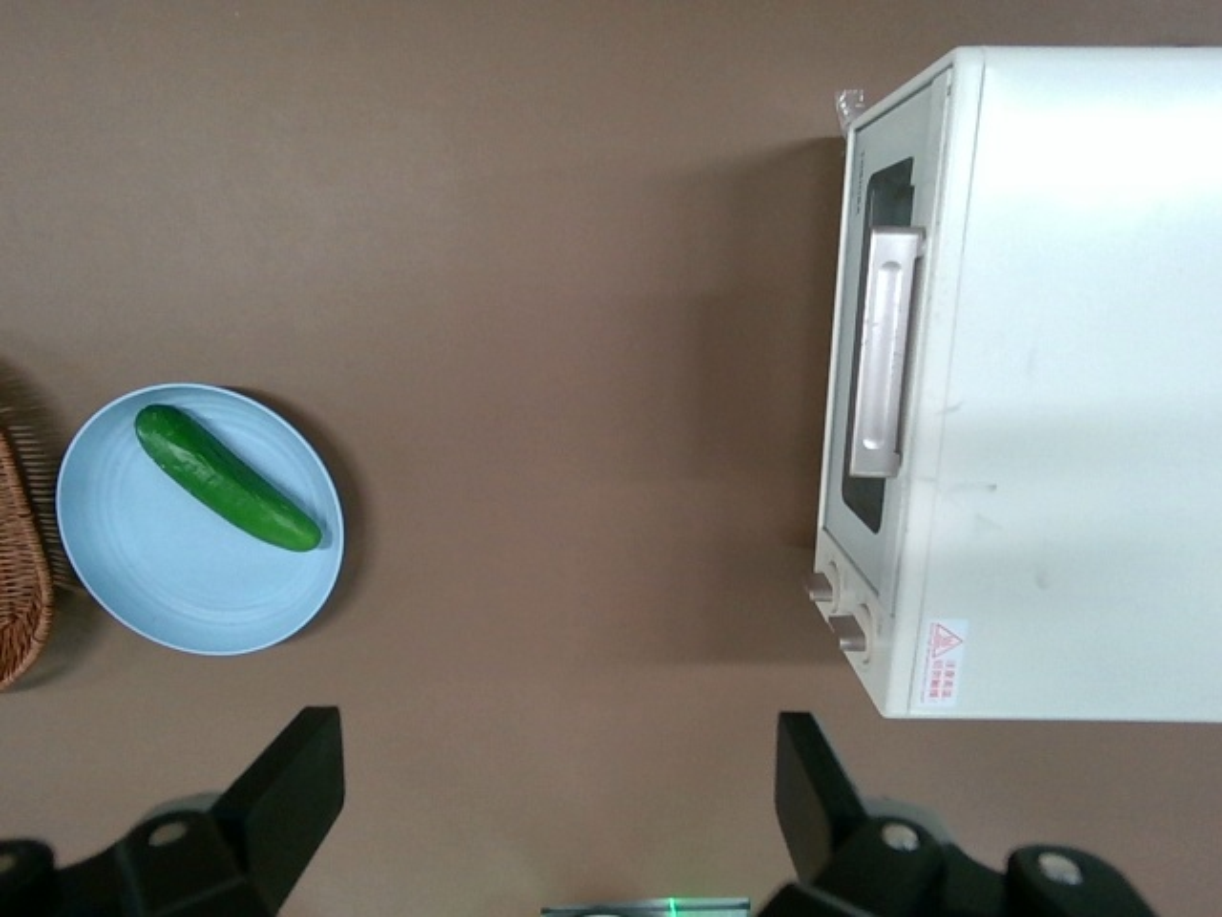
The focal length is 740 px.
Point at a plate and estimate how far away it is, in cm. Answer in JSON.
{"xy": [180, 574], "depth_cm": 60.7}
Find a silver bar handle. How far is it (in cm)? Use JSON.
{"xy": [898, 247], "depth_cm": 37.8}
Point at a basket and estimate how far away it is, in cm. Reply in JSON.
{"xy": [27, 591], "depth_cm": 60.4}
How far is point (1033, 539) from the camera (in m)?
0.398
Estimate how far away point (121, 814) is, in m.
0.669
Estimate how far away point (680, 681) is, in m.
0.646
